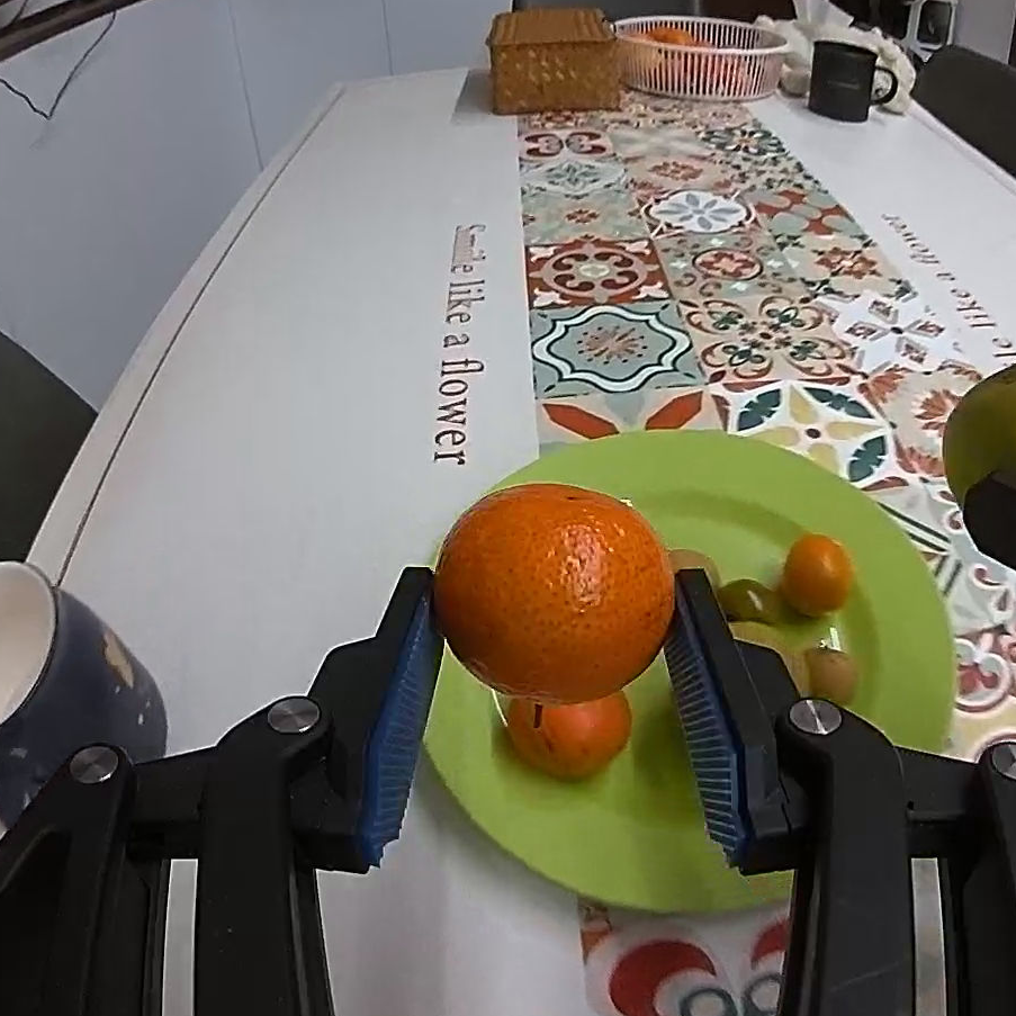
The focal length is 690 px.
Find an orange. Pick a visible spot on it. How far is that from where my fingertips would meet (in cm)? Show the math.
Where the fingertips would meet: at (551, 592), depth ≈ 13.1 cm
Orange: at (550, 578), depth ≈ 10.0 cm
Forward = object depth - fingertip depth = 10.0 - 13.1 = -3.1 cm
Right of the fingertips ≈ 0.0 cm
Down from the fingertips ≈ -1.0 cm
Distance = sqrt(forward^2 + right^2 + down^2) = sqrt((-3.1)^2 + 0.0^2 + (-1.0)^2) = 3.3 cm
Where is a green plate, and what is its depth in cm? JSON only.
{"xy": [619, 837], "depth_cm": 20.0}
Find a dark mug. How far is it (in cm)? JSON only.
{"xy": [844, 70], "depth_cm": 74.6}
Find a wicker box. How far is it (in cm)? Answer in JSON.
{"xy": [550, 55], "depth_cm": 74.8}
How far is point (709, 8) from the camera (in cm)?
205.4
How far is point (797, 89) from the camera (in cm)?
85.4
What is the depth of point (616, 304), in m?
0.462
